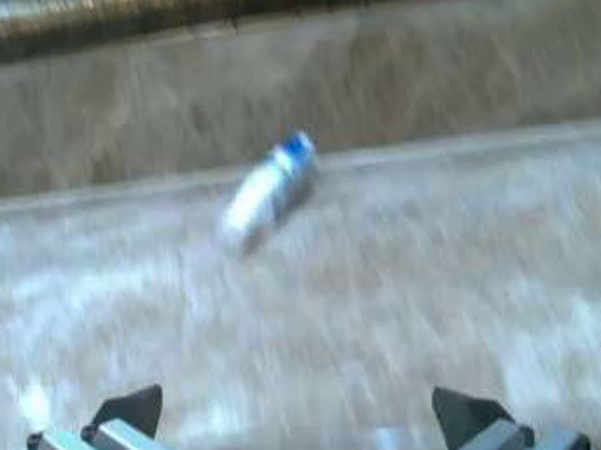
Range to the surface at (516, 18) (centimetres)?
62.2 centimetres.
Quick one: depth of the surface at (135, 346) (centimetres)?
43.4 centimetres.
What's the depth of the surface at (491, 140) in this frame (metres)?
0.648 metres.
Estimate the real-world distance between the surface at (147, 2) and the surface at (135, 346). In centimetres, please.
32.0 centimetres.
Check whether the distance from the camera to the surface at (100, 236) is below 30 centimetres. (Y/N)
N.
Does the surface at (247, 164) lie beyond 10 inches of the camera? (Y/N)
Y.
